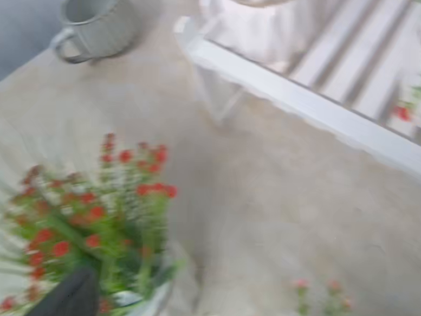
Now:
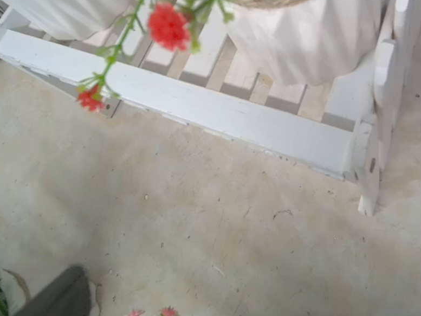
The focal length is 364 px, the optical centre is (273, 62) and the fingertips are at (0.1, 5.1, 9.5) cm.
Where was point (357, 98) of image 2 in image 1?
out of view
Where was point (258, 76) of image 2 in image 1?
[417, 129]
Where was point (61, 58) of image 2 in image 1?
[253, 73]
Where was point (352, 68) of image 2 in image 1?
out of view
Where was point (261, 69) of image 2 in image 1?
out of view
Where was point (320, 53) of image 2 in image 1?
out of view
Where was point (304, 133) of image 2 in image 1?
out of view
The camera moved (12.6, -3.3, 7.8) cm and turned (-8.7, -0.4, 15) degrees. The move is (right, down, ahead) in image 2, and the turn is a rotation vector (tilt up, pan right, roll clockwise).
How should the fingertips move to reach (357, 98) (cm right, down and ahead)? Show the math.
Same point in image 1: out of view, so can't triangulate
Depth by eye ≈ 18.5 cm
Right of the camera = (x − centre x) × depth ÷ focal length = (357 − 273) × 18.5 ÷ 364 = 4.3 cm
Down from the camera = (y − centre y) × depth ÷ focal length = (98 − 62) × 18.5 ÷ 364 = 1.8 cm
From the fingertips = (right, down, depth) − fingertips = (4.3, 1.8, 18.5) − (0.1, 5.1, 9.5) = (4.2, -3.3, 9.0) cm
Between the fingers? no
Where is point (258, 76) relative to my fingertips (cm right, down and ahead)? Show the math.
Same point in image 1: (417, 129)
Lens distortion: small
Without the rotation = (417, 129) rotated by (8.7, 0.4, -15) degrees = (424, 34)
Disparity in x = 424 − 258 = 166 px
Pixels from centre = 424 − 273 = 151 px
Depth = (focal length × move right − pixels from centre × move ahead) ÷ disparity = (364 × 12.6 − 151 × 7.8) ÷ 166 = (4586.4 − 1177.8) ÷ 166 = 3408.6 ÷ 166 = 20.5 cm
Right of the camera = (x − centre x) × depth ÷ focal length = (258 − 273) × 20.5 ÷ 364 = -0.8 cm
Down from the camera = (y − centre y) × depth ÷ focal length = (76 − 62) × 20.5 ÷ 364 = 0.8 cm
From the fingertips = (right, down, depth) − fingertips = (-0.8, 0.8, 20.5) − (0.1, 5.1, 9.5) = (-0.9, -4.3, 11.0) cm
Between the fingers? no
